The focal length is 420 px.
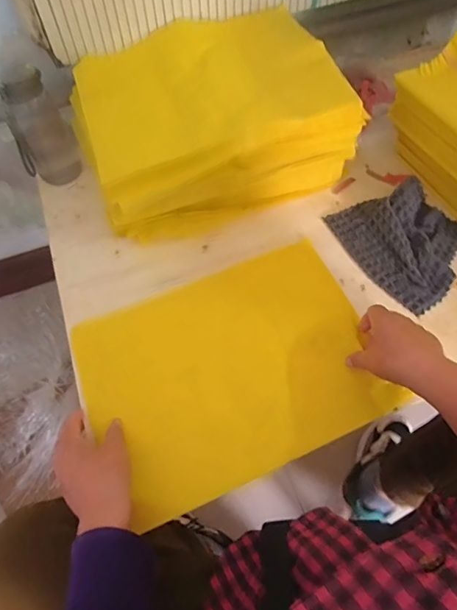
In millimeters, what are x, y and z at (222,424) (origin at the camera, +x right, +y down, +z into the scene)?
(-7, 140, 493)

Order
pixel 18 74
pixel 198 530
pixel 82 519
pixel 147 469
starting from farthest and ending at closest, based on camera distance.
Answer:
1. pixel 198 530
2. pixel 18 74
3. pixel 147 469
4. pixel 82 519

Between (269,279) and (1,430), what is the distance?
2.374ft

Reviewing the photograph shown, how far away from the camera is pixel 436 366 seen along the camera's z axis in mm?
402

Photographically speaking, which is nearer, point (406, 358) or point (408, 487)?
point (406, 358)

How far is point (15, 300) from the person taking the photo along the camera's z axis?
3.533ft

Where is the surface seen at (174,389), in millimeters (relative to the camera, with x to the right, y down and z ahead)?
(-65, 103, 508)

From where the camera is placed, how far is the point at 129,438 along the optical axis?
18.74 inches

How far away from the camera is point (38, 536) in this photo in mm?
459

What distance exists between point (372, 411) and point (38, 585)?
405 mm

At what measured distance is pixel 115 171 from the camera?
525 millimetres

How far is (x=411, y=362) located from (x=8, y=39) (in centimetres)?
76.6

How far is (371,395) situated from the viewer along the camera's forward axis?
1.618ft

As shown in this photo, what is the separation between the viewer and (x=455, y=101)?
1.717ft

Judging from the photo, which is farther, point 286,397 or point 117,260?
point 117,260

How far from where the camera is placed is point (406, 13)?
34.69 inches

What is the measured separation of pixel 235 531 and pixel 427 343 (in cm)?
56.3

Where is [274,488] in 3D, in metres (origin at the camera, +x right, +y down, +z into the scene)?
(0.094, 0.372, 0.850)

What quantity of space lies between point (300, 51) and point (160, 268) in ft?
1.241

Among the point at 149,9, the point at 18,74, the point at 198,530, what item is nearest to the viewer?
the point at 18,74

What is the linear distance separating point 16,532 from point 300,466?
1.887 ft

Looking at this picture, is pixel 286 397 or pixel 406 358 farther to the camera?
pixel 286 397

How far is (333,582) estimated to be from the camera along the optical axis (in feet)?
0.826
